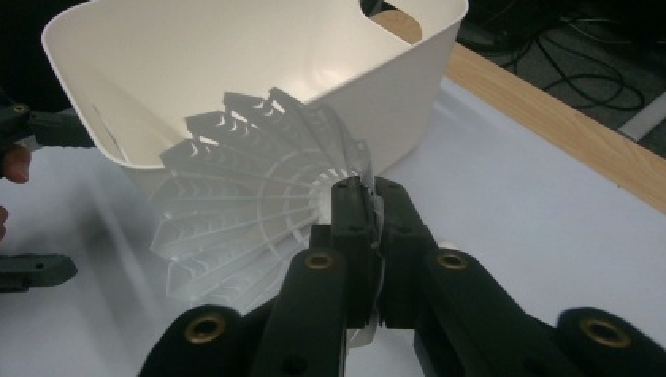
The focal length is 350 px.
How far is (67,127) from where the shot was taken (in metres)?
0.227

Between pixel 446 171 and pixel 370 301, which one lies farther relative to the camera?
pixel 446 171

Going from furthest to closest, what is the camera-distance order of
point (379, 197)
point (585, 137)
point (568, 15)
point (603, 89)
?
point (568, 15) > point (603, 89) > point (585, 137) > point (379, 197)

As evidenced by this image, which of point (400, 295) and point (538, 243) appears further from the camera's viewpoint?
point (538, 243)

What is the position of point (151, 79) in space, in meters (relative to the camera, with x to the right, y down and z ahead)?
(-0.161, -0.097, 0.304)

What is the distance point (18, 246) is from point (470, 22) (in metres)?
1.720

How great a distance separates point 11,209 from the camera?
321mm

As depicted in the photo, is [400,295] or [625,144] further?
[625,144]

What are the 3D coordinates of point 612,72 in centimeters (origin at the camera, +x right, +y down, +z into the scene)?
(114.4, -47.6, 140.4)

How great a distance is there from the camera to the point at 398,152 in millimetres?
321

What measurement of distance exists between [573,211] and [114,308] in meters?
0.400

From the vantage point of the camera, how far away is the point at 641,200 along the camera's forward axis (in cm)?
32.0

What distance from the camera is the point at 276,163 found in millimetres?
159

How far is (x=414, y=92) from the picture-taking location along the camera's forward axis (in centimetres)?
25.4

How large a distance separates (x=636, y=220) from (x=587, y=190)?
0.145 ft

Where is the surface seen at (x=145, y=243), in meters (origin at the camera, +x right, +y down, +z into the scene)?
(-0.164, 0.048, 0.299)

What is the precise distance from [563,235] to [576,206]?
3.7cm

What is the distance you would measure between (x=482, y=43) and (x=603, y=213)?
1.450 m

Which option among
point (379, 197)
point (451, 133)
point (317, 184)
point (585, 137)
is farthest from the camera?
point (585, 137)

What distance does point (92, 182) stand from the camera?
337 millimetres

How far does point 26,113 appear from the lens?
22.0 cm

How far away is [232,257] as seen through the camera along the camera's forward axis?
0.155 meters

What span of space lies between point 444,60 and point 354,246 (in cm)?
21.9
